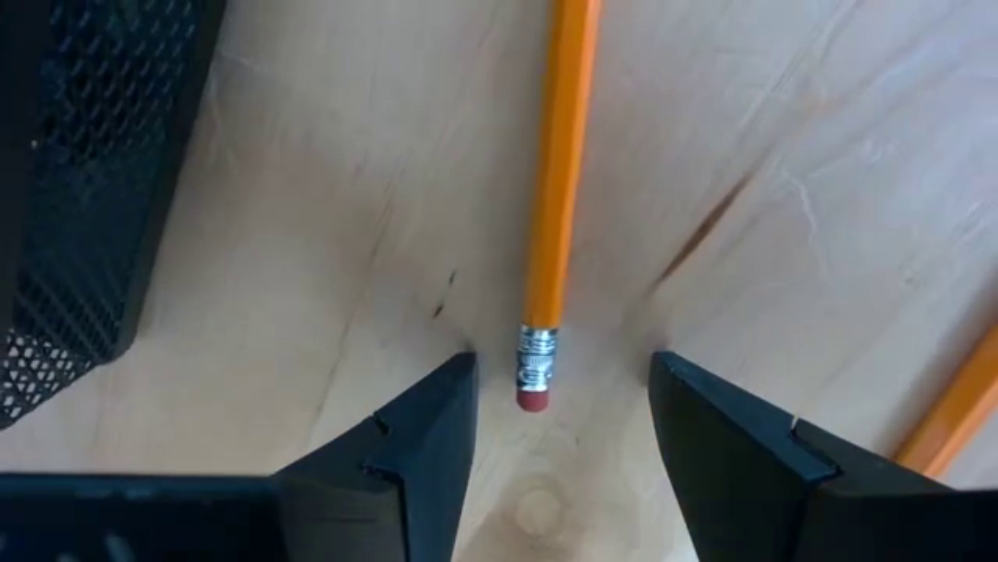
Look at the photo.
Measured from the fingertips, the orange pencil at [538, 352] is 0.4 in away.
